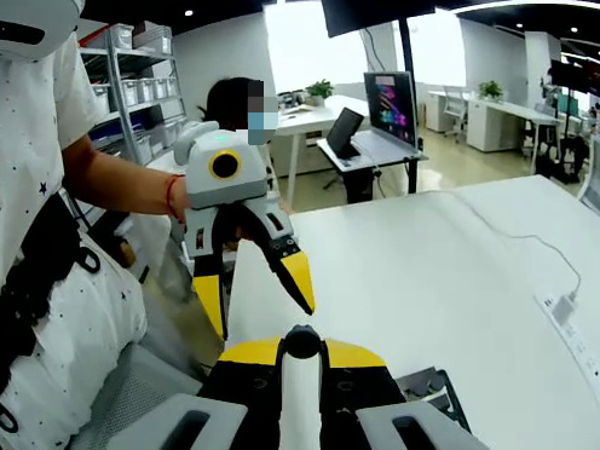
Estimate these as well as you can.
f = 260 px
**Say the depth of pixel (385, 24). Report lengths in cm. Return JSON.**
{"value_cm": 317.4}

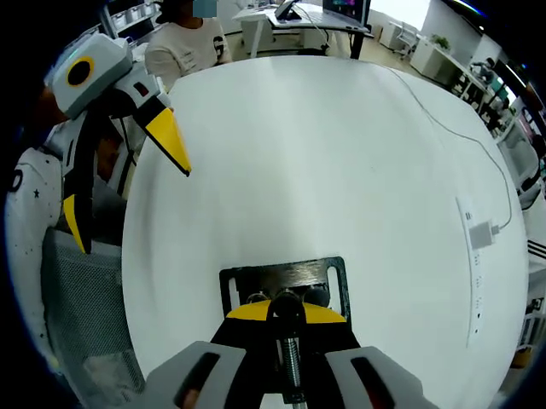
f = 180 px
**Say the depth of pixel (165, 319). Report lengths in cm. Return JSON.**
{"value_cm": 17.1}

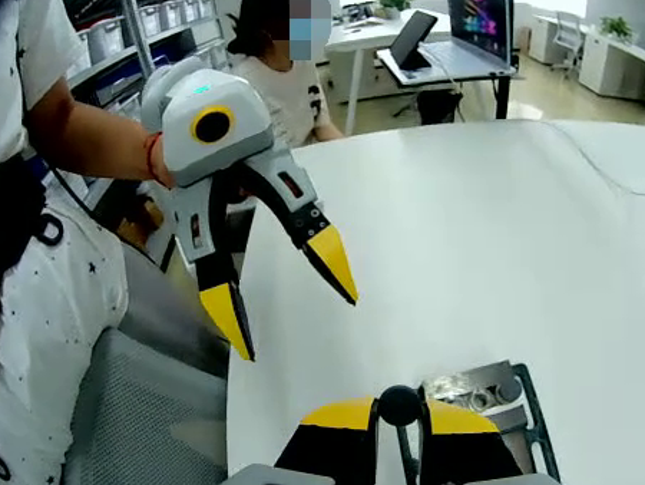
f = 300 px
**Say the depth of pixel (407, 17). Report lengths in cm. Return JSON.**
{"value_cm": 214.4}

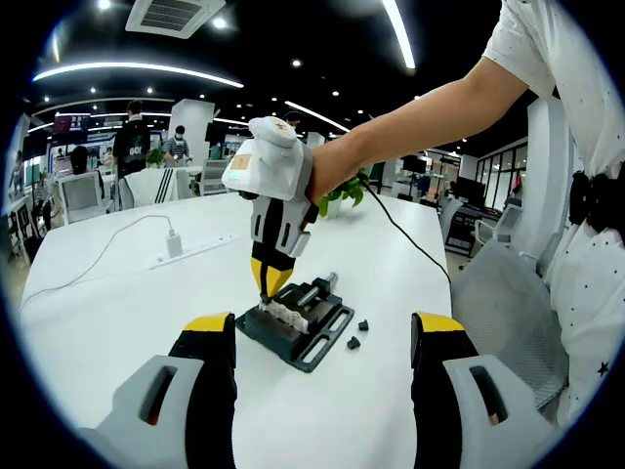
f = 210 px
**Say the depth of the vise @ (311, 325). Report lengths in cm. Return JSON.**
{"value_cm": 25.4}

